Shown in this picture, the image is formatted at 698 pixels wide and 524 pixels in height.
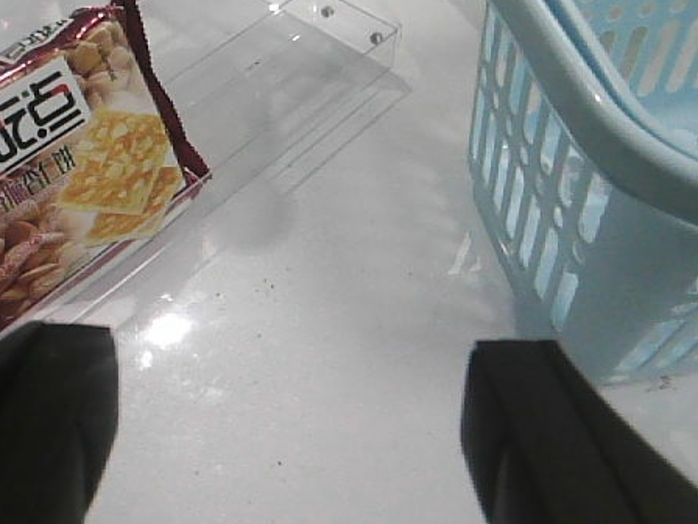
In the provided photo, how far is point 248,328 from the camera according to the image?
40.4 centimetres

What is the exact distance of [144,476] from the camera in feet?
1.17

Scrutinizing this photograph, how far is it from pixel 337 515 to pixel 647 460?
0.926 ft

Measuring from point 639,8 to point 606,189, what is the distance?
0.19 metres

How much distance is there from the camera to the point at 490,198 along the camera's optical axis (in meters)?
0.43

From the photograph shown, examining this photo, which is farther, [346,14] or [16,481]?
[346,14]

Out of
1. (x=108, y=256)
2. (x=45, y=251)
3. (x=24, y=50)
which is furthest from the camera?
(x=108, y=256)

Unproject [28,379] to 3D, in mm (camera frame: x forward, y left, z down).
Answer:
(97, 41, 15)

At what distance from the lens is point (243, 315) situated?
0.41m

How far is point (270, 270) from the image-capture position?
426mm

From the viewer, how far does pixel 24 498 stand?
0.08 metres

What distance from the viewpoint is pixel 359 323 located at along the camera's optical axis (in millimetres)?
409

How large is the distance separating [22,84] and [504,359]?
11.46 inches

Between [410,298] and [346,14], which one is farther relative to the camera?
[346,14]

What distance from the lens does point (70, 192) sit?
1.198 ft

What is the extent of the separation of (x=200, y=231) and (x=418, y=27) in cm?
24.0

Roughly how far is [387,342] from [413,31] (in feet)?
0.85

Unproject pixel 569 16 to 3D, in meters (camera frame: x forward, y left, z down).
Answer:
(0.270, -0.078, -0.087)

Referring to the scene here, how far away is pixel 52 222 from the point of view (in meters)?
0.36

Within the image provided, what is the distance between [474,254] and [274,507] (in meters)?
0.18

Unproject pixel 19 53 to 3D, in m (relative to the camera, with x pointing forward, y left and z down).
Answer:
(0.337, 0.151, -0.095)

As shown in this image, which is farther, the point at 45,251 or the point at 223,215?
the point at 223,215

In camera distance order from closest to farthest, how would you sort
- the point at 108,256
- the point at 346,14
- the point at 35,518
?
the point at 35,518
the point at 108,256
the point at 346,14
